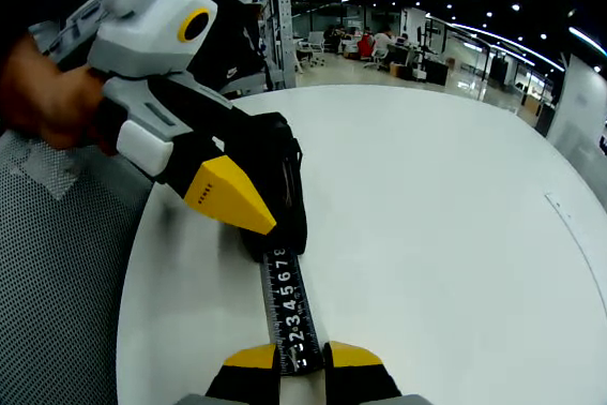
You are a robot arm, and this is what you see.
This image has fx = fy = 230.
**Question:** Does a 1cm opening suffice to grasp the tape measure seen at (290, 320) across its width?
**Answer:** No.

